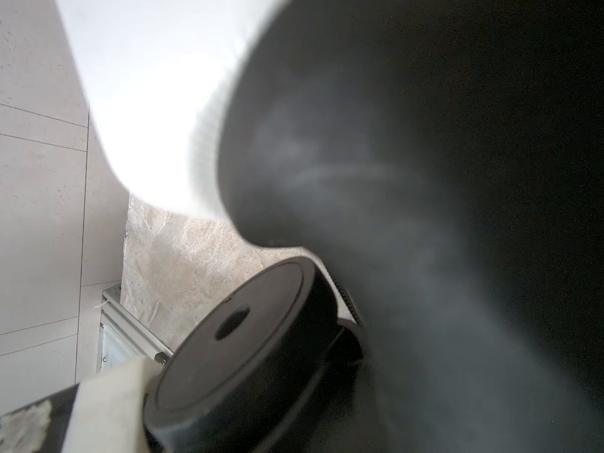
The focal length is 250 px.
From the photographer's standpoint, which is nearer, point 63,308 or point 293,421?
point 293,421

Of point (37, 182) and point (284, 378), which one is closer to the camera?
point (284, 378)

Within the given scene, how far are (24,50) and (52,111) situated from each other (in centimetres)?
7.5

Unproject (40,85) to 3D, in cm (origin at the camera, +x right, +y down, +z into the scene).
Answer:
(-40.6, -20.5, 38.6)

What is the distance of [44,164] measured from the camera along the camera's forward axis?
40.2cm

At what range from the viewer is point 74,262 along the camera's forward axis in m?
0.458

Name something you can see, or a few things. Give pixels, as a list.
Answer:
- wheel (237, 344)

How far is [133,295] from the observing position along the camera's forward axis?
0.446 meters

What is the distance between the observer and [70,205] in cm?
43.7

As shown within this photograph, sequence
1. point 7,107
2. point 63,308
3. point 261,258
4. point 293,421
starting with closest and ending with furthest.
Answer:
point 293,421, point 261,258, point 7,107, point 63,308

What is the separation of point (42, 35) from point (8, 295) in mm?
388

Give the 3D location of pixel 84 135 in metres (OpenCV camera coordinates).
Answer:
(-0.385, -0.150, 0.438)

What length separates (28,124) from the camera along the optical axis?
382 mm

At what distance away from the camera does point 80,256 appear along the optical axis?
18.25 inches

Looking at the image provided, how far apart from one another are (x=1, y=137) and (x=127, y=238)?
21.1 cm

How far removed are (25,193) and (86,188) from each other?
3.18 inches

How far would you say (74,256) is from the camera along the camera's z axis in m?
0.455

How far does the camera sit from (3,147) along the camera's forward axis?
364mm
